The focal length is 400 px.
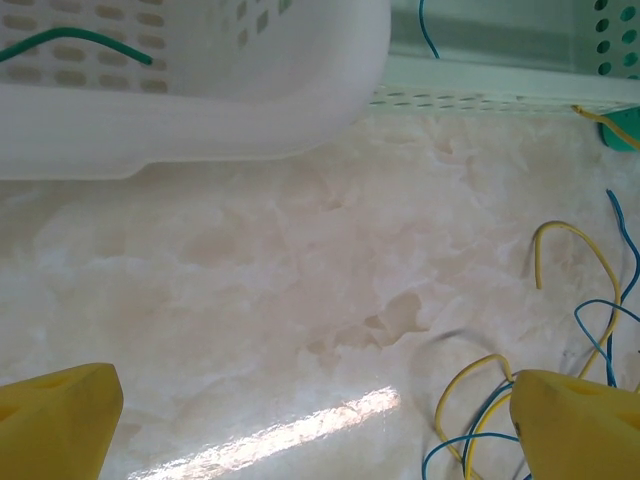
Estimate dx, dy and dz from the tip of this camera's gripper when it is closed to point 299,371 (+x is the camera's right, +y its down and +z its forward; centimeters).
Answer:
(-0.8, 3.2, 11.1)

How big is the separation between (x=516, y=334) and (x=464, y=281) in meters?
0.061

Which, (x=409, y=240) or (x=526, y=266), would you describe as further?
(x=526, y=266)

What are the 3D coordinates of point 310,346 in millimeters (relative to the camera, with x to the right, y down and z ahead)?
(-1, 54, 207)

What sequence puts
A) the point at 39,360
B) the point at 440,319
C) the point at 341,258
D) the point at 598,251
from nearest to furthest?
the point at 39,360, the point at 341,258, the point at 440,319, the point at 598,251

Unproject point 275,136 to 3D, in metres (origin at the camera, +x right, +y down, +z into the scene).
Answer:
(-0.009, -0.024, 0.090)

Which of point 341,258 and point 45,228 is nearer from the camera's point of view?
point 45,228

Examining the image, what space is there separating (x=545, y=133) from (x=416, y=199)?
12.6cm

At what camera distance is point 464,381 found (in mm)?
250

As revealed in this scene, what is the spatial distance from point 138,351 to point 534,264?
0.258 meters

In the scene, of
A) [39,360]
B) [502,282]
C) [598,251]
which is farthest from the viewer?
[598,251]

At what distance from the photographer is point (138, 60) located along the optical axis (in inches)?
6.56

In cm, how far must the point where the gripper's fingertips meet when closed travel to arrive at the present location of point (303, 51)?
8.6

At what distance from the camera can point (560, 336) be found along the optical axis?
0.287 meters

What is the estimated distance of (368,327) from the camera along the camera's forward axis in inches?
8.70

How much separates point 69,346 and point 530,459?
16.8 cm

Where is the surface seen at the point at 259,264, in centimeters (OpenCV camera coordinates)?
(-2.7, 1.1, 19.6)

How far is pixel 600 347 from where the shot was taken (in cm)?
30.6

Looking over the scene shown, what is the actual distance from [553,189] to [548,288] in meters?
0.072

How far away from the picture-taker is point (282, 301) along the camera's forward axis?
20.0cm

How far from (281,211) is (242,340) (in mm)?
67

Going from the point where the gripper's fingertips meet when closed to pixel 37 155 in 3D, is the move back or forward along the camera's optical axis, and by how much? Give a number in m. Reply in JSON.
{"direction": "back", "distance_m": 0.022}

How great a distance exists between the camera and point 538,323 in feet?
0.911

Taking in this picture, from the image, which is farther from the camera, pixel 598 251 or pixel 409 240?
pixel 598 251

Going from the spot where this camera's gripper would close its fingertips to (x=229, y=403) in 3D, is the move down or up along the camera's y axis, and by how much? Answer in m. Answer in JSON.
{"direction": "down", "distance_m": 0.043}

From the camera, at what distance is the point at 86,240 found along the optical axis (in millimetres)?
165

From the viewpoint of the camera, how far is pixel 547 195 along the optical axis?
11.08 inches
